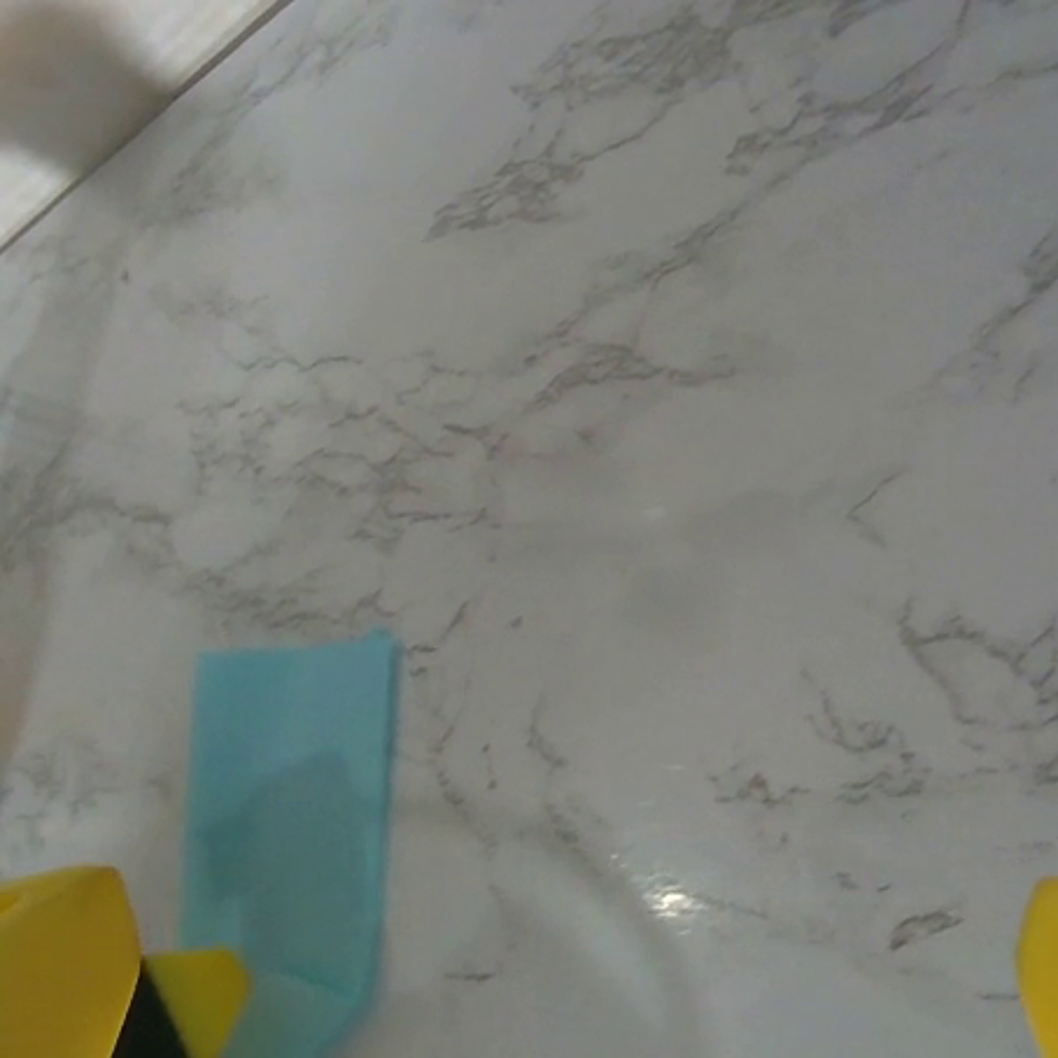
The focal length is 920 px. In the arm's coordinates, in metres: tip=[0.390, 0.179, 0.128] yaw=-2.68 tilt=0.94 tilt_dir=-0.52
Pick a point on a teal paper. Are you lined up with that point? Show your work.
Teal paper: at (297, 723)
Going straight down, the gripper lands at: (929, 891)
Gap right in the picture ≈ -0.200 m
Gap up in the picture ≈ 0.048 m
Picture right, in the arm's axes = (cos(yaw), sin(yaw)) = (cos(-2.68), sin(-2.68)) = (-0.895, -0.445)
Picture up, in the arm's axes = (-sin(yaw), cos(yaw)) = (0.445, -0.895)
Move = gap right * picture right + gap up * picture up = -0.200 * (-0.895, -0.445) + 0.048 * (0.445, -0.895) = (0.200, 0.046) m
Target = tip + move = (0.390, 0.179) + (0.200, 0.046) = (0.590, 0.225) m
Distance to move = sqrt(0.200^2 + 0.046^2) = 0.205 m
Lined up (within 0.02 m)? 0.205 >= 0.02, so no
